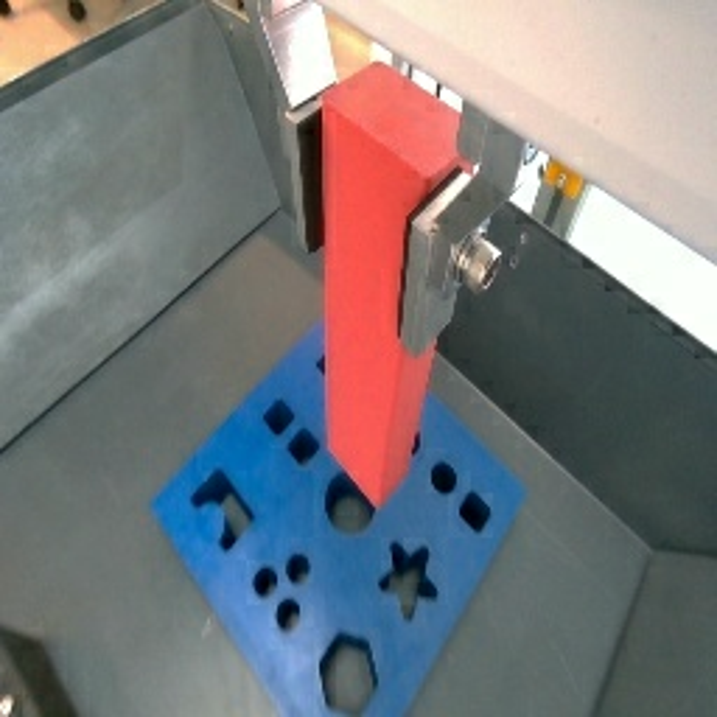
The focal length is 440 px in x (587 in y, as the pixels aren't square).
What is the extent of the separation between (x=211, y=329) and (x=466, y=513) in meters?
0.32

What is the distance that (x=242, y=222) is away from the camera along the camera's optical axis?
561 mm

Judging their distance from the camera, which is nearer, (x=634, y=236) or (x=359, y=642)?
(x=359, y=642)

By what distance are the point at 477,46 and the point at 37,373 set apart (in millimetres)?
513

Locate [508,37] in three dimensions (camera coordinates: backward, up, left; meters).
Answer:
(-0.066, 0.036, -0.024)

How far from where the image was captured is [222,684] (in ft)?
1.16

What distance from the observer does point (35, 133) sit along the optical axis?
1.459ft

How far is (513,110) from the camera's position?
6.9 centimetres

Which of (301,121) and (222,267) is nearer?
(301,121)

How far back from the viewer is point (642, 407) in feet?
1.21

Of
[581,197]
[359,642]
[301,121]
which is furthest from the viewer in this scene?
[581,197]

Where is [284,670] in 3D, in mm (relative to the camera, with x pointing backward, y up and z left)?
(-314, -169, 48)

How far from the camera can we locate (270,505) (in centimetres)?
36.6

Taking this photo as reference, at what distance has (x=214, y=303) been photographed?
0.52 metres

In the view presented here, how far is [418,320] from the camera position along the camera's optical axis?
0.406 ft

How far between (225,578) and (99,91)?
41.4 centimetres

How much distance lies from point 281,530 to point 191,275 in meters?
0.28

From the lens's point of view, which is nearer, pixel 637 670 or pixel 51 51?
pixel 637 670

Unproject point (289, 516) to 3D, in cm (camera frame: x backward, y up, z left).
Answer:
(-36.2, -9.9, 5.0)

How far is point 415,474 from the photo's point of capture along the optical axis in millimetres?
380

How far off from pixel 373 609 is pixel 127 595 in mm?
219

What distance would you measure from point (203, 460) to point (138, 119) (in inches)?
12.45

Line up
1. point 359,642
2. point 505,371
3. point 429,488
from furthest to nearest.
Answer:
point 505,371
point 429,488
point 359,642
